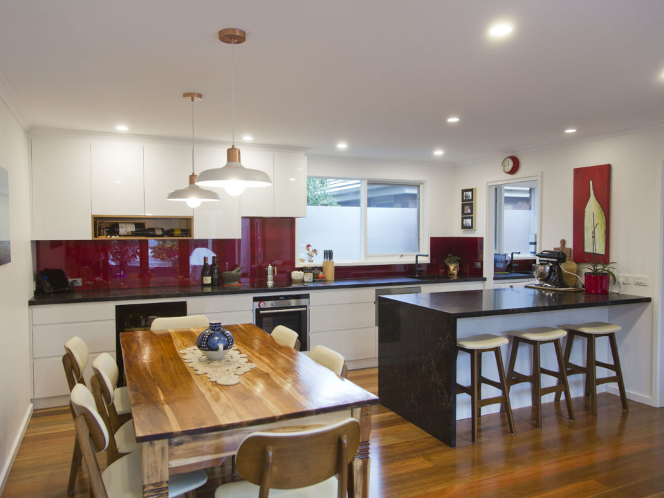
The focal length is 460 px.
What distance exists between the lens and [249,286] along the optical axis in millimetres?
4813

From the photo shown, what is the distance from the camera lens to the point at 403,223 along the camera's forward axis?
243 inches

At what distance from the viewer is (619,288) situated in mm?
4257

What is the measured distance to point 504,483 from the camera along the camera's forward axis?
2739mm

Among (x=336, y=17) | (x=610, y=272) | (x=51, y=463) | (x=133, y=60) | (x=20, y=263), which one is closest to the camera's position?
(x=336, y=17)

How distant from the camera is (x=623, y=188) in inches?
166

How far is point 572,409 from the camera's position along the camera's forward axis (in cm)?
373

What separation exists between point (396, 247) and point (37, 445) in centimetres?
440

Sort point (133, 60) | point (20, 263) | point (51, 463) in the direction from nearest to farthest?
point (133, 60) → point (51, 463) → point (20, 263)

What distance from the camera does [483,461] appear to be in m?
3.00

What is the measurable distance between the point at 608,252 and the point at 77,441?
4529mm

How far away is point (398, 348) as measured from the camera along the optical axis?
3730 mm

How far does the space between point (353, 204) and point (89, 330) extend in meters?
3.32

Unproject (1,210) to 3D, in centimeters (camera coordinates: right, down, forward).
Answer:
(-199, -23, 270)

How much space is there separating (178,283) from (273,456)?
3.62 metres

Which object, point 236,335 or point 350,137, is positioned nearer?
point 236,335

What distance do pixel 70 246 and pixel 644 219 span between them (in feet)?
17.4

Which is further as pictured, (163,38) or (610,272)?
(610,272)

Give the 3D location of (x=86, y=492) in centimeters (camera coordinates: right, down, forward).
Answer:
(-140, 139, 258)

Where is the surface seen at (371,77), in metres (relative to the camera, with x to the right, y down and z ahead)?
(0.23, -1.02, 2.73)

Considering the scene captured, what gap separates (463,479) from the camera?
9.12 ft

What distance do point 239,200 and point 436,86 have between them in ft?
8.30

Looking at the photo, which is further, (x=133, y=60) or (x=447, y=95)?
(x=447, y=95)
